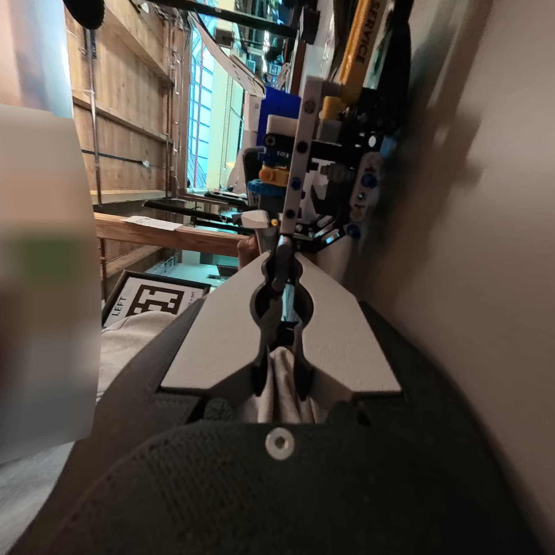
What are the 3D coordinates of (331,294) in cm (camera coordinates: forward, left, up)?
(9.7, -2.2, -0.7)

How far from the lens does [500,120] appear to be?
6.5 cm

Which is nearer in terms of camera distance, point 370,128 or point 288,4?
point 370,128

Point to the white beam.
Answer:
[298, 171]

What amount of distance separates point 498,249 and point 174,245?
2292 millimetres

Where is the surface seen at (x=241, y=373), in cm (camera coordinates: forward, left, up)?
(6.9, 1.0, -2.7)

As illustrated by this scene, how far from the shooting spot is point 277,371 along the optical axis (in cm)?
30.9

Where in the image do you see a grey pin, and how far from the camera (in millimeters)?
(283, 247), 126 millimeters

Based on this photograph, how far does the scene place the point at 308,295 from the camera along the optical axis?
9.8 cm

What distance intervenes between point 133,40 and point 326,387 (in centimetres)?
594.9

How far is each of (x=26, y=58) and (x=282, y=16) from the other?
385.2 centimetres

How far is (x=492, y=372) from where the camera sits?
0.059 m

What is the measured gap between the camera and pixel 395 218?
0.367 feet

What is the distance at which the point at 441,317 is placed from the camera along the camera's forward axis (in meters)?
0.077

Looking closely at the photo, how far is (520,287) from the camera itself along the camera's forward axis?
0.179 ft

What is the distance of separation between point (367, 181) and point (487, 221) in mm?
56

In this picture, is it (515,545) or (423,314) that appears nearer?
(515,545)

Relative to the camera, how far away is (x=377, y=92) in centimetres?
10.5

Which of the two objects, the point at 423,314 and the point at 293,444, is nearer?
the point at 293,444
